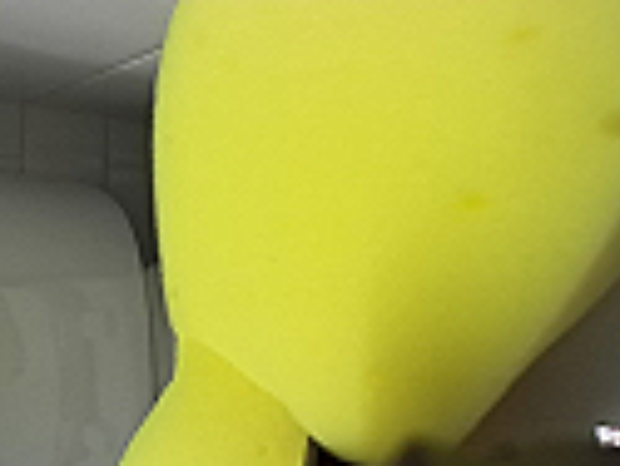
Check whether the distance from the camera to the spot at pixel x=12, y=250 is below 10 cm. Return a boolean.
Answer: false
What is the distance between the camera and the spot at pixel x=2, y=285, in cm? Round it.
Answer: 29 cm
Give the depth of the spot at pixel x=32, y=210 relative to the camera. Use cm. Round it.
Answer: 31 cm
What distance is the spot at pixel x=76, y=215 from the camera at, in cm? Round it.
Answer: 33 cm
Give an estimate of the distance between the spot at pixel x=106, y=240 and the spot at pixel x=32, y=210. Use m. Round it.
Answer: 0.06 m
